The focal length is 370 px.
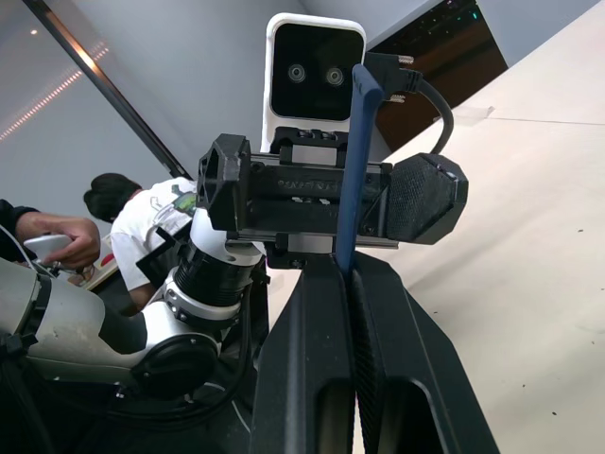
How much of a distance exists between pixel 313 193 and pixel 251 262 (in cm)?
15.4

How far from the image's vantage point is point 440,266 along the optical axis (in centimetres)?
32.8

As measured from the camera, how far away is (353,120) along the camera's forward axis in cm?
7.7

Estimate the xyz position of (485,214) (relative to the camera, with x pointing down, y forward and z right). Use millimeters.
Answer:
(-9, 349, 175)

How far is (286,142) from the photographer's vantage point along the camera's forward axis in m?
0.16

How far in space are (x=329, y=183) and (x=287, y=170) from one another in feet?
0.06

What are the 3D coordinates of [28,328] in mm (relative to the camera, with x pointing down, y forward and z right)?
(67, 234, -175)

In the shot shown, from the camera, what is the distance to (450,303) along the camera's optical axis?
28.4 cm

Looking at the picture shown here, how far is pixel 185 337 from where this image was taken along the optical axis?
29.5 cm

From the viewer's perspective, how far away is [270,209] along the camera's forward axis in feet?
0.49

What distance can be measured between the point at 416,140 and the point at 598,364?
1.633 ft

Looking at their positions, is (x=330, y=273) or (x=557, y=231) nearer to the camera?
(x=330, y=273)

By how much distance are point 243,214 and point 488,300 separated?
0.21 m

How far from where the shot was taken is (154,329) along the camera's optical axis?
0.965 ft

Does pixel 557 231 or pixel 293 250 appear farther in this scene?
pixel 557 231

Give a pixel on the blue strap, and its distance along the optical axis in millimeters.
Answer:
(354, 161), 77 millimeters

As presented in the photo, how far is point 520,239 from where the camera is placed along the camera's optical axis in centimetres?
29.5
